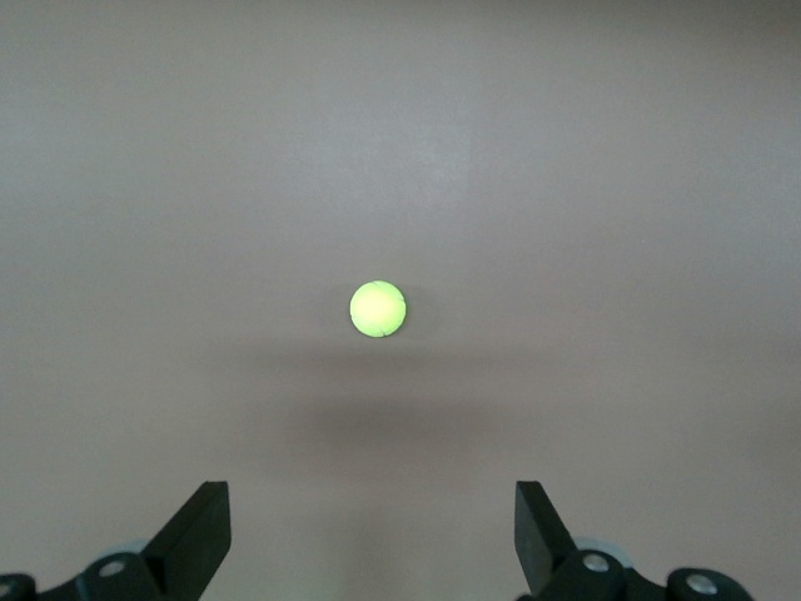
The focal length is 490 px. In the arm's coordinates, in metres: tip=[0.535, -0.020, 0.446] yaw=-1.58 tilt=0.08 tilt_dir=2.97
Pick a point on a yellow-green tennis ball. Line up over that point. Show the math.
Yellow-green tennis ball: at (377, 303)
Spot straight below the gripper: (400, 300)
Gap right in the image: about -0.026 m
Gap up in the image: about -0.002 m
Image right, in the arm's axes = (cos(yaw), sin(yaw)) = (cos(-1.58), sin(-1.58)) = (-0.009, -1.000)
Image up, in the arm's axes = (-sin(yaw), cos(yaw)) = (1.000, -0.009)
Move = gap right * image right + gap up * image up = -0.026 * (-0.009, -1.000) + (-0.002) * (1.000, -0.009) = (-0.002, 0.026) m
Target = tip + move = (0.535, -0.020) + (-0.002, 0.026) = (0.533, 0.006) m
Length of the move = sqrt((-0.002)^2 + 0.026^2) = 0.026 m
Already lined up (within 0.02 m)? 0.026 >= 0.02, so no
